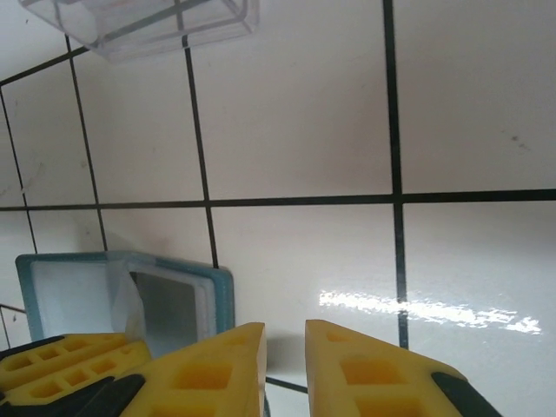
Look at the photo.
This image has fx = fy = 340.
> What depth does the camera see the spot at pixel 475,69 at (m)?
0.117 m.
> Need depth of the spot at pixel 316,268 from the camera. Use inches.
6.4 in.
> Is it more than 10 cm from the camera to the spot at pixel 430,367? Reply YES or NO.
NO.
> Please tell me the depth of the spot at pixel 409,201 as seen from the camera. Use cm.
13.6 cm.
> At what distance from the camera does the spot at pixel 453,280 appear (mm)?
133 mm.
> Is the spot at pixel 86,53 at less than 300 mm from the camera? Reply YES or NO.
YES.
